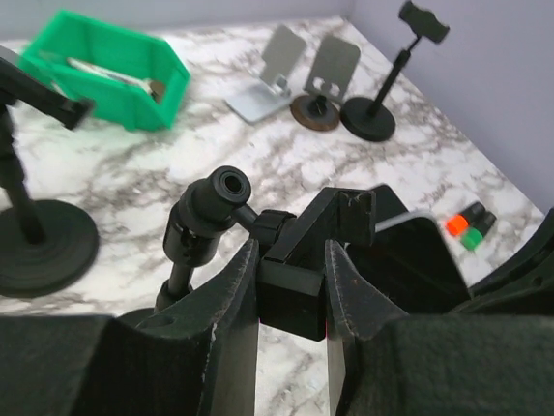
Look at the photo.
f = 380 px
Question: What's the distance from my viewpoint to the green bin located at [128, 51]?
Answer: 54.8 centimeters

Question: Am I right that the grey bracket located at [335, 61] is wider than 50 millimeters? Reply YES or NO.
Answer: YES

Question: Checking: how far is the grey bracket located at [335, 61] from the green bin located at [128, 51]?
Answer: 31.3 centimeters

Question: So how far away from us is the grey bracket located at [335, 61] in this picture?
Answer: 61.0 centimeters

